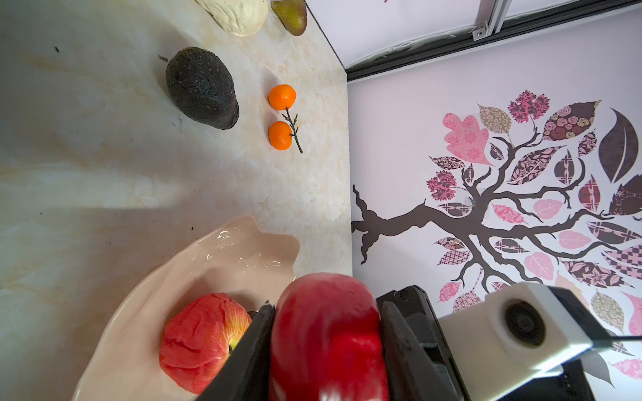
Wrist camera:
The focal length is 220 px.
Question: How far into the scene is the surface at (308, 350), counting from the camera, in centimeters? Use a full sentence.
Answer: Relative to the camera, the surface at (308, 350) sits at a depth of 6.9 cm.

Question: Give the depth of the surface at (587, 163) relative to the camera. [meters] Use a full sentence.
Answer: The depth of the surface at (587, 163) is 0.543 m.

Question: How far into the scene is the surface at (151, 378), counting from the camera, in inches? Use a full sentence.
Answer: Looking through the camera, the surface at (151, 378) is about 7.3 in away.

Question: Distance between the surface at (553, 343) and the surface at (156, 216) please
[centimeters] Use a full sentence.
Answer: Measured point to point, the surface at (553, 343) and the surface at (156, 216) are 28.4 cm apart.

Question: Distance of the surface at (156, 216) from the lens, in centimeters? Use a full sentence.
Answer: The surface at (156, 216) is at a depth of 20.4 cm.

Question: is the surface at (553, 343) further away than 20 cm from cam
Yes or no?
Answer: no

